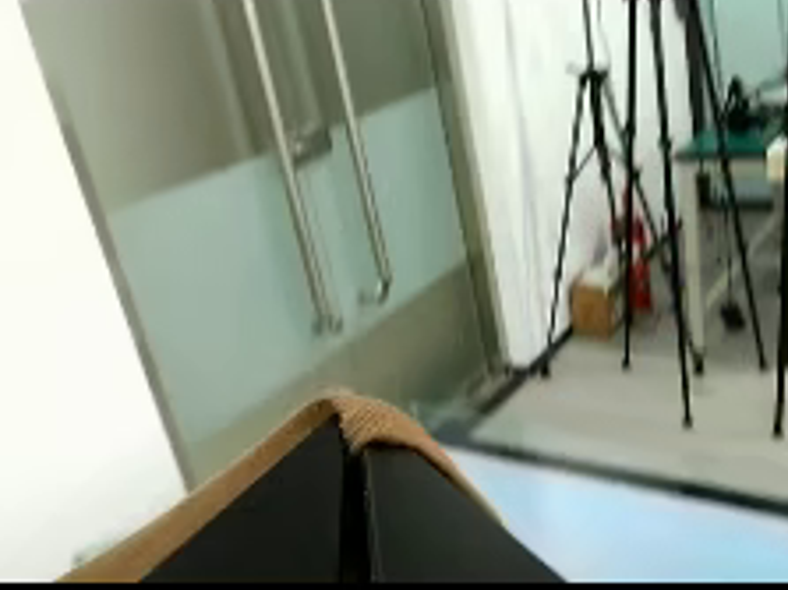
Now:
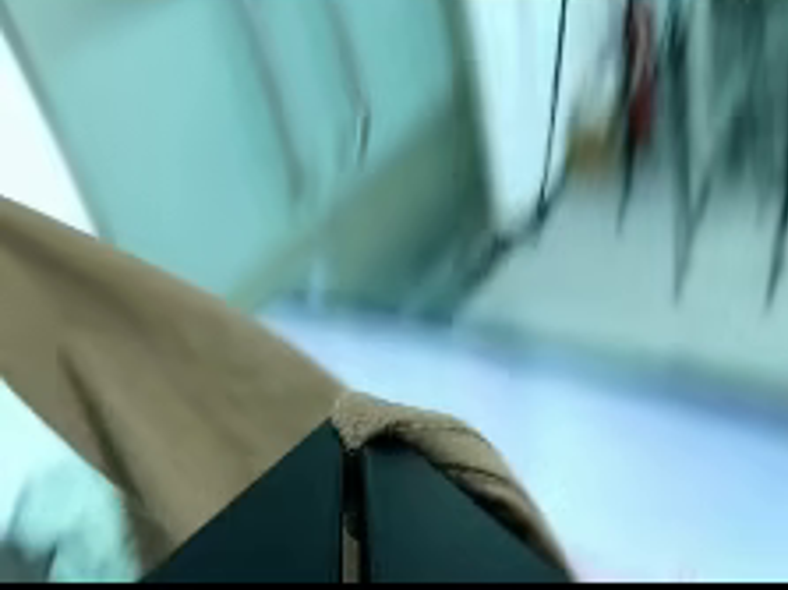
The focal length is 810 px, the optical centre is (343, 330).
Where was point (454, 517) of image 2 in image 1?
on the gripper
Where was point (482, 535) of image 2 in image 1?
on the gripper
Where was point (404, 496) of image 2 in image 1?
on the gripper
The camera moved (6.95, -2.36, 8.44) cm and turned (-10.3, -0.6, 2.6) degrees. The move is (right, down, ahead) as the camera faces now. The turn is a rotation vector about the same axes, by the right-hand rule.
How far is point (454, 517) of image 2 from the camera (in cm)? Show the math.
Match in image 1: it moves with the camera, so can't triangulate
Estimated depth ≈ 14.1 cm
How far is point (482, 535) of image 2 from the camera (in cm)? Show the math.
Match in image 1: it moves with the camera, so can't triangulate
Estimated depth ≈ 13.4 cm
